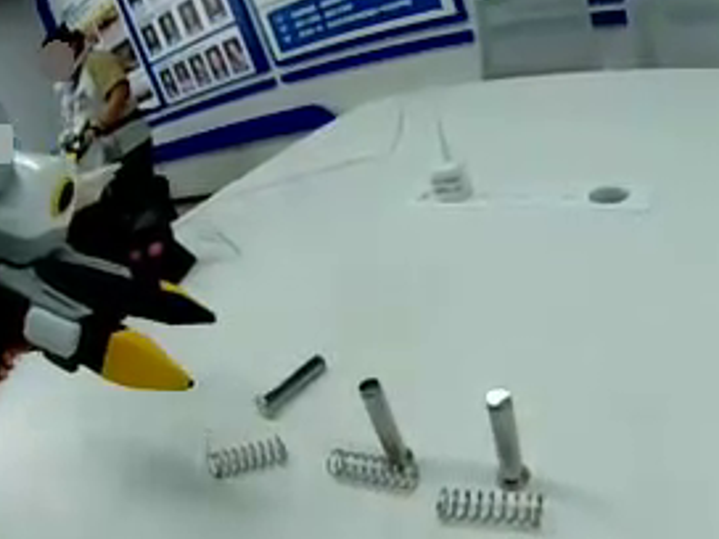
Along the camera's viewing axis, the surface at column 429, row 331 is 396mm out.
The camera's distance to the surface at column 405, row 241 comes out to 542mm.
Comparing the surface at column 6, row 6 and the surface at column 437, row 64, the more distant object is the surface at column 6, row 6.
Between the surface at column 281, row 315 and the surface at column 508, row 109, the more distant from the lens is the surface at column 508, row 109.
The segment joining the surface at column 508, row 109 and the surface at column 281, row 315 has a length of 580mm.
The camera's distance to the surface at column 186, row 51 comes out to 3233mm.
